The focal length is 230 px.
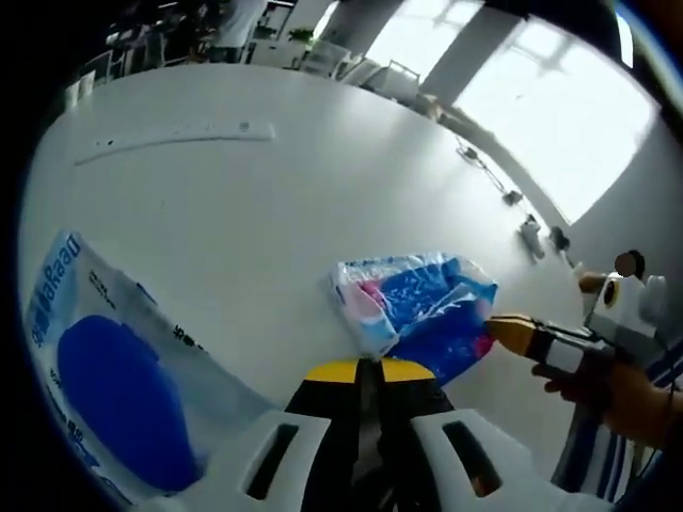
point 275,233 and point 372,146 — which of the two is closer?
point 275,233

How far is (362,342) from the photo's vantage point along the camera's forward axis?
127mm

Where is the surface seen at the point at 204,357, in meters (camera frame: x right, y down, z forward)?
(-0.077, 0.046, 0.083)

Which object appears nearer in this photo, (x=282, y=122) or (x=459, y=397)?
(x=459, y=397)

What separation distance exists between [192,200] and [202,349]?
0.12 meters

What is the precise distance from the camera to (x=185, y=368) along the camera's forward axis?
0.08m

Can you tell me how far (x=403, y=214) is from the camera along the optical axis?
0.834 feet

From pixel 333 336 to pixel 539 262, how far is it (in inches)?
23.51

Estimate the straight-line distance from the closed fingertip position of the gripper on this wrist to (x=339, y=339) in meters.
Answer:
0.02

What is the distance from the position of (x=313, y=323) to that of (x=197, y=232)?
4.11 inches

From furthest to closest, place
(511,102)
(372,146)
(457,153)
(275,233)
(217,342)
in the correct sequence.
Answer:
1. (511,102)
2. (457,153)
3. (372,146)
4. (275,233)
5. (217,342)

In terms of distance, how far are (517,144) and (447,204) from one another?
1.99 metres

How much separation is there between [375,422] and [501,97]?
2575 mm

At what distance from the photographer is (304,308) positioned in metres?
0.14

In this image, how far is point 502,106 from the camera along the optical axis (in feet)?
4.91

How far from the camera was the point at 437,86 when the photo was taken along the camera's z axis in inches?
77.87

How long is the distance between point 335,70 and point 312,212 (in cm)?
300.9

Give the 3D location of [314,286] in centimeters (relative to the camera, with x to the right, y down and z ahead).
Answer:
(-3.3, 1.6, 15.0)

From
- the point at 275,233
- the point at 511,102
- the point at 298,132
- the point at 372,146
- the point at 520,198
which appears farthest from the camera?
the point at 511,102

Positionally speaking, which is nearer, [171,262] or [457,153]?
[171,262]

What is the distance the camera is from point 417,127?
0.64 meters

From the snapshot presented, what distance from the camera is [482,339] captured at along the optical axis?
16.7 centimetres

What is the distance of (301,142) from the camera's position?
9.95 inches

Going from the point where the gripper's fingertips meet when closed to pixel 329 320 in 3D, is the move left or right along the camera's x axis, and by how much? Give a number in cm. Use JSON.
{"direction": "left", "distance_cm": 1.9}

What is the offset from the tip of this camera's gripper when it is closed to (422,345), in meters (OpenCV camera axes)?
(0.040, 0.002, 0.009)

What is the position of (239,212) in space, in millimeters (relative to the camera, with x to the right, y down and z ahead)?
(-95, -38, 154)

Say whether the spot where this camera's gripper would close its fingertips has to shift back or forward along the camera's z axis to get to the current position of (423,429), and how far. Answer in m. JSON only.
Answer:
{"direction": "back", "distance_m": 0.073}
